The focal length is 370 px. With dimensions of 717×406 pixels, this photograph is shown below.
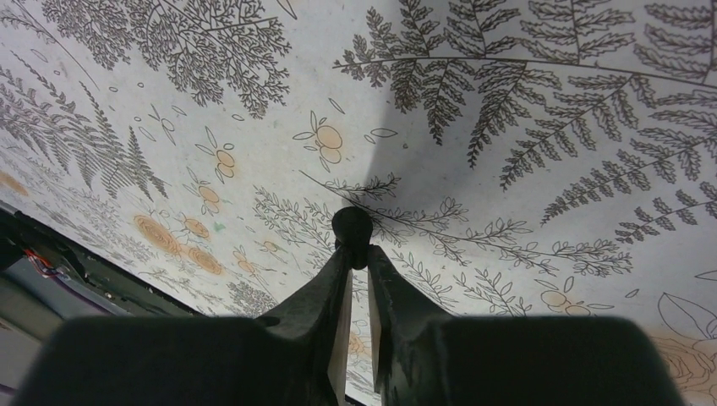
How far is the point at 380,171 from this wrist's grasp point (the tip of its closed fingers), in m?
0.036

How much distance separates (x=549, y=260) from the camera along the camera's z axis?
129 millimetres

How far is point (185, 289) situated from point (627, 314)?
314 mm

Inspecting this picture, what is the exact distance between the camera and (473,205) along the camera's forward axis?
12.6 centimetres

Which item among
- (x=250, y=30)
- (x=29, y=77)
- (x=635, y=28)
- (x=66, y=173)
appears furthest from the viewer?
(x=66, y=173)

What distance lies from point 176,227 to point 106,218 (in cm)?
8.6

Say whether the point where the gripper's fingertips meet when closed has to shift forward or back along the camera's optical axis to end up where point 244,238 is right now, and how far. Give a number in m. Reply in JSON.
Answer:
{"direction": "forward", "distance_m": 0.060}

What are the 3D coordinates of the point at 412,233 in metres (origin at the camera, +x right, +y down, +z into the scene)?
(0.020, 0.011, 0.149)

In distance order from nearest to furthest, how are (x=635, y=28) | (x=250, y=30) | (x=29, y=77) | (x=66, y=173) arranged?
(x=635, y=28)
(x=250, y=30)
(x=29, y=77)
(x=66, y=173)

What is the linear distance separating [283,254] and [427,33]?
0.473 ft

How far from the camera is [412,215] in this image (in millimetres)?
142

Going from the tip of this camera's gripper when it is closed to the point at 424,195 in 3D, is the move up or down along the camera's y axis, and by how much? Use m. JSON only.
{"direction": "up", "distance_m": 0.022}

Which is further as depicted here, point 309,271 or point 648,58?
point 309,271

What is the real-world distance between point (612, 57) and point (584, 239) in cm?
5.9

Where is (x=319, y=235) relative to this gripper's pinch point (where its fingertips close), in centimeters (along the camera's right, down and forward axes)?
(-2.0, -0.5, 2.8)

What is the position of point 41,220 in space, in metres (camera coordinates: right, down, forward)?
(-0.322, 0.013, 0.362)

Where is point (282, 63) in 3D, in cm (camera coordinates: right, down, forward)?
(-2.6, -4.7, 11.9)

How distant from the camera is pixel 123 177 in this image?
22.3 cm

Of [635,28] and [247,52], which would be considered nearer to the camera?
[635,28]

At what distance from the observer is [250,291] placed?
0.260m

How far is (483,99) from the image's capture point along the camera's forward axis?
0.101m

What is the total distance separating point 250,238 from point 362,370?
0.138 meters

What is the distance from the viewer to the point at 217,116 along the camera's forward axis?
0.492 ft

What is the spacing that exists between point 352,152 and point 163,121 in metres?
0.096

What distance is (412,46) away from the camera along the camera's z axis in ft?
0.324

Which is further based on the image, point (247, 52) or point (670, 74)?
point (247, 52)

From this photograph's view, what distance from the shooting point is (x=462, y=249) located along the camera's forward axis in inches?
5.63
